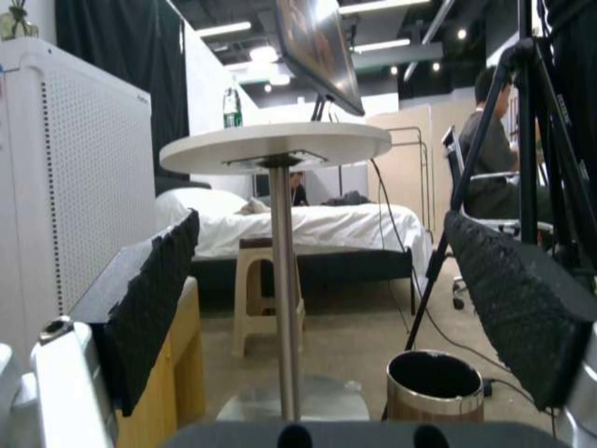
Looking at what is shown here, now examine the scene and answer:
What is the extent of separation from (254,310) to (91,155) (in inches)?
39.40

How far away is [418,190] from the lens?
173.00 inches

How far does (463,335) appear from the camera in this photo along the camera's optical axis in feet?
5.293

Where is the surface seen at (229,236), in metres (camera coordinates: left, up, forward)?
(0.504, -0.072, 2.229)

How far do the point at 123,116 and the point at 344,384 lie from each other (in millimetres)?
1270

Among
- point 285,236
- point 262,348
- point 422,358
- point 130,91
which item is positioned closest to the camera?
point 422,358

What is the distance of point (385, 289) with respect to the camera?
2.640 m

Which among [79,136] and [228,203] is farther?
[228,203]

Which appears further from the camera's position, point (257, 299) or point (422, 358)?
point (257, 299)

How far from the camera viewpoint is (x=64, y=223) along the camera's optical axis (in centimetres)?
101.1

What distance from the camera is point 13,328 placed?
1001 mm

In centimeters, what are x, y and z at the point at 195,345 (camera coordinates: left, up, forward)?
(39.5, -35.3, 116.1)

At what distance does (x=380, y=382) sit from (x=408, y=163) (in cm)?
359.9

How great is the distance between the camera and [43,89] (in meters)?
0.956

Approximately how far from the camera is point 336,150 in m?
0.855

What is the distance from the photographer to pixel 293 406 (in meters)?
1.060

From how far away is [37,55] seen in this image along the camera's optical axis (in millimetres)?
945

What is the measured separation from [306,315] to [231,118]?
150.2 cm

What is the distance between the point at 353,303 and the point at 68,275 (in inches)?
72.32

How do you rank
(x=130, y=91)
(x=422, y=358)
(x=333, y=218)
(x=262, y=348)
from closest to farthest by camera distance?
(x=422, y=358) < (x=130, y=91) < (x=262, y=348) < (x=333, y=218)

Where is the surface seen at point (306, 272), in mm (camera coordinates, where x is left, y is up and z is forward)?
(-63, -267, 2164)

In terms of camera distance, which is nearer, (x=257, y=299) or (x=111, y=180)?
(x=111, y=180)

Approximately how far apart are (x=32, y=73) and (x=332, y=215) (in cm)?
162.4
